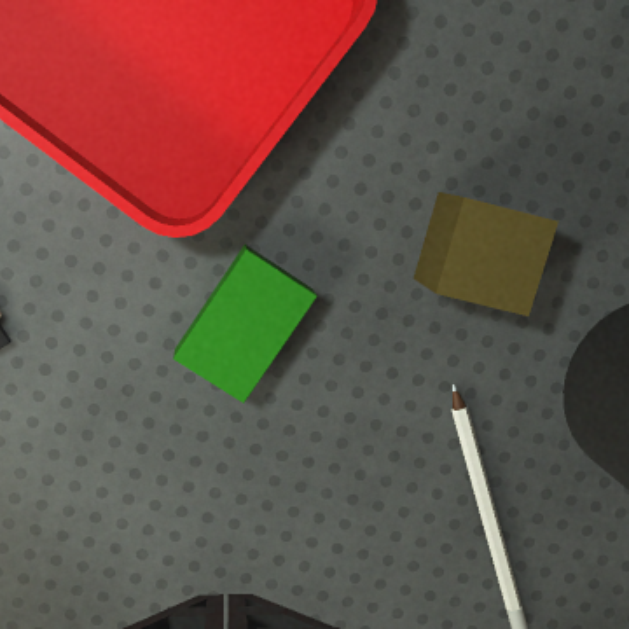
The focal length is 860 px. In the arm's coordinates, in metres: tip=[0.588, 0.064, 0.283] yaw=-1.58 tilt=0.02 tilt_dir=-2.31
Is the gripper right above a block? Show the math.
Block: pixel (243, 324)
Going straight down, the gripper lands at: (217, 334)
Gap right in the image ≈ 0.012 m
Gap up in the image ≈ 0.004 m
Image right, in the arm's axes = (cos(yaw), sin(yaw)) = (cos(-1.58), sin(-1.58)) = (-0.009, -1.000)
Image up, in the arm's axes = (-sin(yaw), cos(yaw)) = (1.000, -0.009)
Move = gap right * image right + gap up * image up = 0.012 * (-0.009, -1.000) + 0.004 * (1.000, -0.009) = (0.004, -0.012) m
New position = tip + move = (0.588, 0.064) + (0.004, -0.012) = (0.592, 0.052) m
Length of the move = sqrt(0.004^2 + (-0.012)^2) = 0.013 m
Lined up (within 0.02 m)? 0.013 < 0.02, so yes
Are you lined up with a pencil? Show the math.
Pencil: pixel (488, 511)
Going straight down, the gripper lands at: (217, 334)
Gap right in the image ≈ 0.130 m
Gap up in the image ≈ -0.091 m
Image right, in the arm's axes = (cos(yaw), sin(yaw)) = (cos(-1.58), sin(-1.58)) = (-0.009, -1.000)
Image up, in the arm's axes = (-sin(yaw), cos(yaw)) = (1.000, -0.009)
Move = gap right * image right + gap up * image up = 0.130 * (-0.009, -1.000) + (-0.091) * (1.000, -0.009) = (-0.092, -0.129) m
New position = tip + move = (0.588, 0.064) + (-0.092, -0.129) = (0.496, -0.065) m
Length of the move = sqrt((-0.092)^2 + (-0.129)^2) = 0.158 m
Lined up (within 0.02 m)? 0.158 >= 0.02, so no
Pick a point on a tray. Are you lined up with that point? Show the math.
Tray: pixel (142, 86)
Going straight down, the gripper lands at: (217, 334)
Gap right in the image ≈ -0.031 m
Gap up in the image ≈ 0.106 m
Image right, in the arm's axes = (cos(yaw), sin(yaw)) = (cos(-1.58), sin(-1.58)) = (-0.009, -1.000)
Image up, in the arm's axes = (-sin(yaw), cos(yaw)) = (1.000, -0.009)
Move = gap right * image right + gap up * image up = -0.031 * (-0.009, -1.000) + 0.106 * (1.000, -0.009) = (0.106, 0.030) m
New position = tip + move = (0.588, 0.064) + (0.106, 0.030) = (0.694, 0.094) m
Length of the move = sqrt(0.106^2 + 0.030^2) = 0.110 m
Lined up (within 0.02 m)? 0.110 >= 0.02, so no
